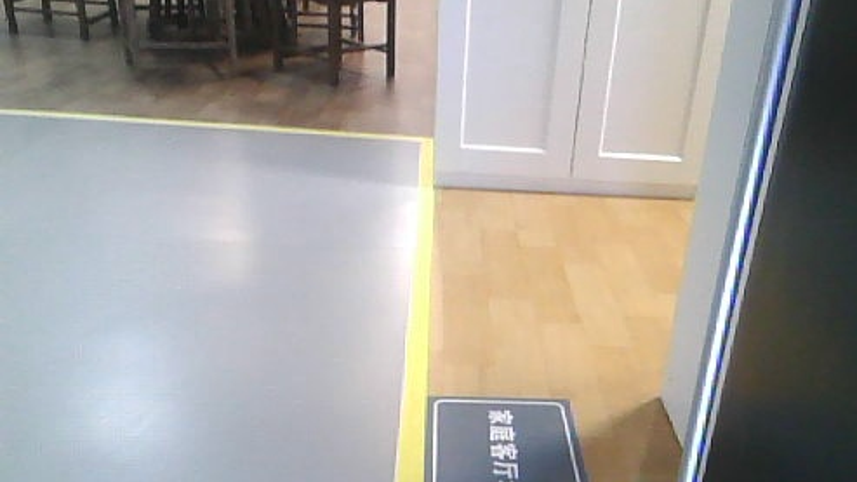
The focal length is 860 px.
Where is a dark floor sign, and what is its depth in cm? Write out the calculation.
Location: (504, 455)
Opposite edges: (426, 468), (581, 468)
Apparent size = 581 - 426 = 155 px
Actual size ≈ 29.7 cm
Depth = focal length · actual size / apparent size = 860 · 29.7 / 155 = 164.8 cm
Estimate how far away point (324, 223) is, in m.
2.67
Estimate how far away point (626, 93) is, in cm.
294.5
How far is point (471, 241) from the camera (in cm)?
262.0
